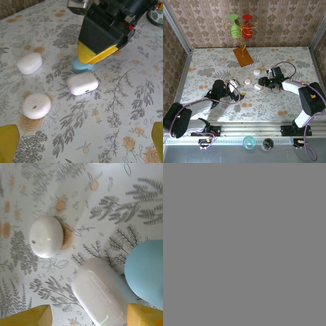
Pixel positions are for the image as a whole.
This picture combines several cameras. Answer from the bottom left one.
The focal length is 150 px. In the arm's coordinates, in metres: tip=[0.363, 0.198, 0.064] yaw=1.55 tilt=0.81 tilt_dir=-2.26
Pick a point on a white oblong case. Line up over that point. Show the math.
White oblong case: pixel (98, 295)
Where the gripper would land: (113, 301)
Error right in the picture ≈ -0.012 m
Error up in the picture ≈ 0.004 m
Picture right, in the arm's axes = (cos(yaw), sin(yaw)) = (cos(1.55), sin(1.55)) = (0.021, 1.000)
Picture up, in the arm's axes = (-sin(yaw), cos(yaw)) = (-1.000, 0.021)
Move = error right · picture right + error up · picture up = -0.012 · (0.021, 1.000) + 0.004 · (-1.000, 0.021) = (-0.004, -0.012) m
Goal = tip + move = (0.363, 0.198) + (-0.004, -0.012) = (0.359, 0.186) m
Distance to move = √((-0.004)² + (-0.012)²) = 0.013 m
Lined up before the move (within 0.02 m)? 0.013 < 0.02, so yes
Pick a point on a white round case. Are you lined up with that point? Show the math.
White round case: pixel (46, 236)
Where the gripper would land: (113, 301)
Error right in the picture ≈ -0.078 m
Error up in the picture ≈ 0.056 m
Picture right, in the arm's axes = (cos(yaw), sin(yaw)) = (cos(1.55), sin(1.55)) = (0.021, 1.000)
Picture up, in the arm's axes = (-sin(yaw), cos(yaw)) = (-1.000, 0.021)
Move = error right · picture right + error up · picture up = -0.078 · (0.021, 1.000) + 0.056 · (-1.000, 0.021) = (-0.058, -0.077) m
Goal = tip + move = (0.363, 0.198) + (-0.058, -0.077) = (0.305, 0.121) m
Distance to move = √((-0.058)² + (-0.077)²) = 0.096 m
Lined up (within 0.02 m)? 0.096 ≥ 0.02, so no
